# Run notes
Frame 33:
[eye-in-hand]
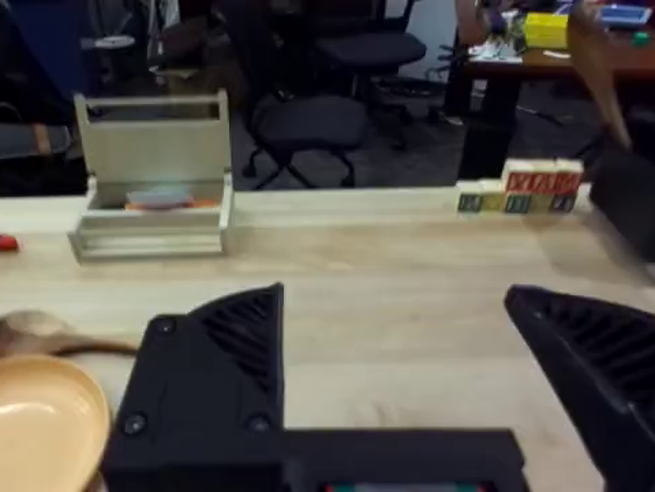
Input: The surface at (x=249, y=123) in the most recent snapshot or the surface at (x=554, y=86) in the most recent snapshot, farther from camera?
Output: The surface at (x=554, y=86) in the most recent snapshot lies farther out.
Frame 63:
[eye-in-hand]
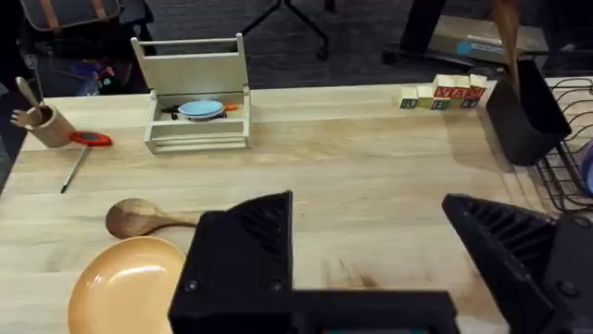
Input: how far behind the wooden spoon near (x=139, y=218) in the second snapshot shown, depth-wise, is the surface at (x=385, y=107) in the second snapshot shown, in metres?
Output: Just about 0.13 m.
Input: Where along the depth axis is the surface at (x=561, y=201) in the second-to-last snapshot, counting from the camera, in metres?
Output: Its depth is about 0.68 m.
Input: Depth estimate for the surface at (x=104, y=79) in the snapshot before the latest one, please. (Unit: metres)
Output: Looks like 3.67 m.
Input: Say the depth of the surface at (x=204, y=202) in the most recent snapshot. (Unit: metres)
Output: The depth is 0.58 m.
